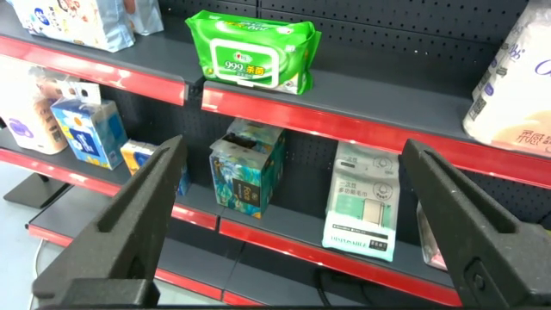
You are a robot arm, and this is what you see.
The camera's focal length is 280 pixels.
[request] Along whichever side is longest, how long is the green wipes pack at pixel (256, 52)?
[reply] ~18.8 centimeters
[request] Estimate the distance from the camera to the green wipes pack at pixel (256, 52).
[reply] ~42.3 centimeters
[request] Teleop here, how wide is the green wipes pack at pixel (256, 52) so I can set the jaws?
[reply] ~10.6 centimeters
[request] Which one is more in the foreground, the white package at pixel (146, 28) or the white pack at pixel (364, 194)?
[reply] the white package
